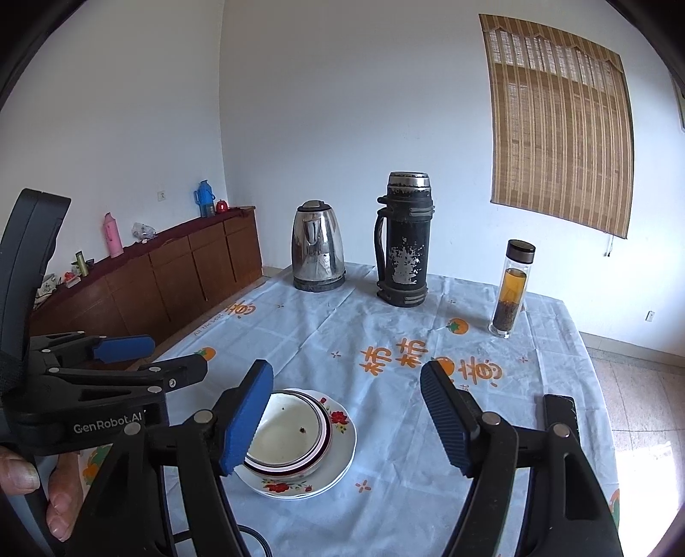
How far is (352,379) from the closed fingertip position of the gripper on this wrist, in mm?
345

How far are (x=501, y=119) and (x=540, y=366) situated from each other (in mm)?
1668

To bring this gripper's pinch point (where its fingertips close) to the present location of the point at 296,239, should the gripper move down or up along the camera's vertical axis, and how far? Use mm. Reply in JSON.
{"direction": "up", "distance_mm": 193}

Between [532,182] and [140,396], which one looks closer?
[140,396]

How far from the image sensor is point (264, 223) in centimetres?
253.7

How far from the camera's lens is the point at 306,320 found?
2.049 feet

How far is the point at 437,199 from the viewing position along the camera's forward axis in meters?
1.71

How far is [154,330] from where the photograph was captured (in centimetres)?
170.4

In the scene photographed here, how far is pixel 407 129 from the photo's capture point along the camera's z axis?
156.6 centimetres

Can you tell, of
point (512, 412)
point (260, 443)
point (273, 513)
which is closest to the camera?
point (273, 513)

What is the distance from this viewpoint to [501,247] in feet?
5.31

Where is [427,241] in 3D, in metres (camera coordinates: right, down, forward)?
(0.200, -0.128, 0.609)

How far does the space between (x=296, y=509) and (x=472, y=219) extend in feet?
6.16

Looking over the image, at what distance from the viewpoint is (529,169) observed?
1.29m

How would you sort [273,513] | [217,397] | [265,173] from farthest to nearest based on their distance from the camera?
[265,173]
[217,397]
[273,513]

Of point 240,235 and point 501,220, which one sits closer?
point 501,220

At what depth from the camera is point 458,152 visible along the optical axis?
148.3 cm

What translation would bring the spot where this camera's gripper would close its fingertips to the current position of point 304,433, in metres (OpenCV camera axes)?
(-0.056, 0.150, 0.187)

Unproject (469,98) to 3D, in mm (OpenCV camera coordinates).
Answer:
(839, -1325, 1257)

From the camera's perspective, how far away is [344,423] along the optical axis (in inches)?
13.00

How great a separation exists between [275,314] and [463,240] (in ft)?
5.14

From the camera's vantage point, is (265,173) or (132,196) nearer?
(132,196)

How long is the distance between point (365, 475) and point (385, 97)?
2.09 meters

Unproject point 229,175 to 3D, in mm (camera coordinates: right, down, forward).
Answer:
(-1273, -1309, 2473)

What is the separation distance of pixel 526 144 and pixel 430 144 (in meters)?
0.70

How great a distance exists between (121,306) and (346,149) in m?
2.10

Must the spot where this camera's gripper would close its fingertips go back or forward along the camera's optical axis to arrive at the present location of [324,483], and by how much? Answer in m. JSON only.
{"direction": "forward", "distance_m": 0.121}
